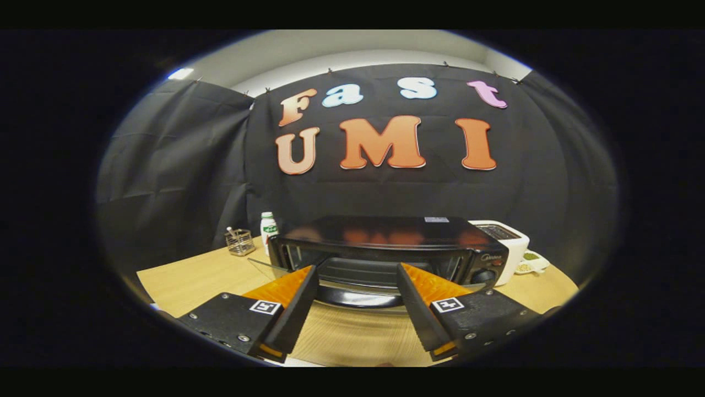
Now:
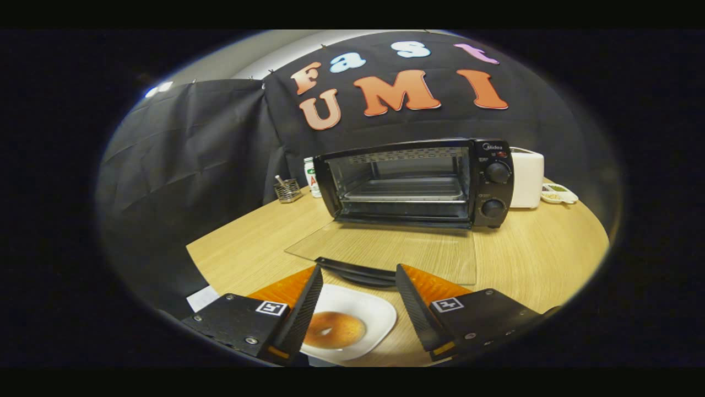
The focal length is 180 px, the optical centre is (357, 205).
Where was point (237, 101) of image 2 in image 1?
[220, 118]
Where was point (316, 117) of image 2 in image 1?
[289, 158]
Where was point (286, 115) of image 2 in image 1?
[260, 148]
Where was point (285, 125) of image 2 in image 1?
[254, 160]
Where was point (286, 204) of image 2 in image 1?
[236, 257]
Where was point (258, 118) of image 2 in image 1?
[231, 144]
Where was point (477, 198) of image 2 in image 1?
hidden
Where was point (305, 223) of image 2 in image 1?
hidden
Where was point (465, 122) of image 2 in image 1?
[446, 186]
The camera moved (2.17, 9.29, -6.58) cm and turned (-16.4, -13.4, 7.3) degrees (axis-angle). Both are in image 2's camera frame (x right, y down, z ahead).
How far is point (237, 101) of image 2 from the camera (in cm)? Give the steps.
Match in image 1: (220, 118)
Lens distortion: too large to triangulate
Estimated depth ≈ 82.2 cm
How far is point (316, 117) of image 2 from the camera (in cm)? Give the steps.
Match in image 1: (289, 158)
Lens distortion: too large to triangulate
Estimated depth ≈ 94.9 cm
